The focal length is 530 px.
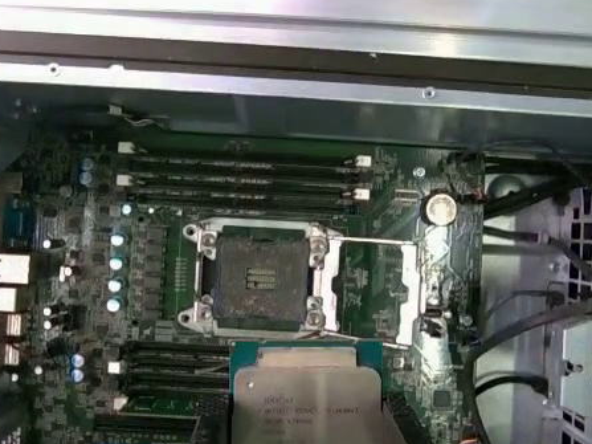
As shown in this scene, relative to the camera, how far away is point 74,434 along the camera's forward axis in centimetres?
33.1

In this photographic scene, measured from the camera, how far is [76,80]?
186mm

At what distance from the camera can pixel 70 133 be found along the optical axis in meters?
0.33

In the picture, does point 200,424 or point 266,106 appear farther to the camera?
point 266,106

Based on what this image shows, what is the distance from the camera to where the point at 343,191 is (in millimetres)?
339

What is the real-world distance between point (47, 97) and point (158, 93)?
6.7cm

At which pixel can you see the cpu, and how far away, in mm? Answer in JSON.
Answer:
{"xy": [302, 436], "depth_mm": 152}

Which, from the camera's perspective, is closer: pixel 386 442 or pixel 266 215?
pixel 386 442

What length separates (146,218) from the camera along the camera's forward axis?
0.33 meters

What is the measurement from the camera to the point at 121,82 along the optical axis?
0.615ft

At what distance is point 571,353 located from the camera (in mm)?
269

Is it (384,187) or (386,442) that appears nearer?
(386,442)

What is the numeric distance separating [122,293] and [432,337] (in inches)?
7.93

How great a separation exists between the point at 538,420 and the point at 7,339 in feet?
1.15

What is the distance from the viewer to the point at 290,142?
0.34 meters

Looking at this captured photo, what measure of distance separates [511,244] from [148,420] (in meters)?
0.27

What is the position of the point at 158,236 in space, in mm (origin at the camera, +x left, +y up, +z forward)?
(87, -9, 329)

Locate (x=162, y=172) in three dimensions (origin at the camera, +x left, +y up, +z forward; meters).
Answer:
(0.085, 0.031, 0.332)
